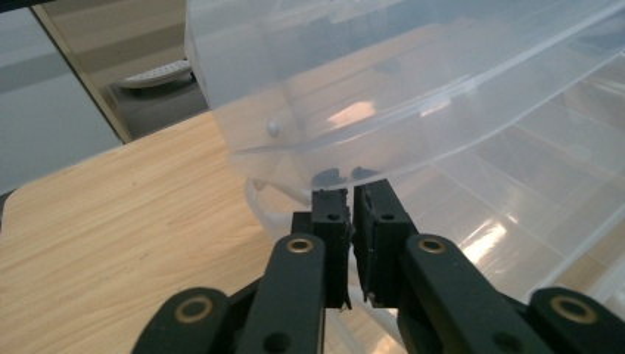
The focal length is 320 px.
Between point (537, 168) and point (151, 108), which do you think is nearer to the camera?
point (537, 168)

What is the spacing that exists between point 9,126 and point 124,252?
1213 millimetres

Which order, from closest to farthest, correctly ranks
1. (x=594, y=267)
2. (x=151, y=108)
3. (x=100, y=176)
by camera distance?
(x=594, y=267) < (x=100, y=176) < (x=151, y=108)

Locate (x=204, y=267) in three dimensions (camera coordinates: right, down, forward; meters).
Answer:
(-0.101, 0.084, 0.296)

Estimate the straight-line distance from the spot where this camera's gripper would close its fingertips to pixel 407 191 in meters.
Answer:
0.23

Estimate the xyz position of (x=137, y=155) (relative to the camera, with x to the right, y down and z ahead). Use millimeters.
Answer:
(-234, -28, 425)

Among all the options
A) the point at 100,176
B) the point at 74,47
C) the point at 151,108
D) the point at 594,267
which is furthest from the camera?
the point at 151,108

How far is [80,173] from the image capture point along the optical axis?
16.22 inches

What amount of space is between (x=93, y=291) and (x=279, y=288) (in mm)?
312

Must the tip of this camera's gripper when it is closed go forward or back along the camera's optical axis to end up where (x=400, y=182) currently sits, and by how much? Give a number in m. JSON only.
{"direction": "forward", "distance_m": 0.218}

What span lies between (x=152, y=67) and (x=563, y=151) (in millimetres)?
1391

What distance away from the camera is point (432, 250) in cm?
7.2

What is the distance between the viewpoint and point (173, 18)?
1242mm

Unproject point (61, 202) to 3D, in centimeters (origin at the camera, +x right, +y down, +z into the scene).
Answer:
(-29.8, 3.1, 37.6)

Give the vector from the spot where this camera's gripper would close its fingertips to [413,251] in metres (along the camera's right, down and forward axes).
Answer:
(0.013, 0.009, -0.042)

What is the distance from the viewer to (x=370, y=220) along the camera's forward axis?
0.08m

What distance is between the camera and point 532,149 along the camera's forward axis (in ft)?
1.17

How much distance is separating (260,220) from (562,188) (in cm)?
30.7

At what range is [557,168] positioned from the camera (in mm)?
339

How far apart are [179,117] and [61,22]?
23.74 inches

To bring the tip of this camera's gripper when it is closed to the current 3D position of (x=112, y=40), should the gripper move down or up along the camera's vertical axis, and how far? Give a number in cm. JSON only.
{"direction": "up", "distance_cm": 51.1}

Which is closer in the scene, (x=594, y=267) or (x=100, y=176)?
(x=594, y=267)

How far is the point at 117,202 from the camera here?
366 mm

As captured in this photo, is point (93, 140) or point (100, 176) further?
point (93, 140)

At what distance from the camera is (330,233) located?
0.270 ft

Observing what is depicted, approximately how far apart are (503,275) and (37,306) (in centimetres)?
40.6

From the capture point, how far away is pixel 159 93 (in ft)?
5.88
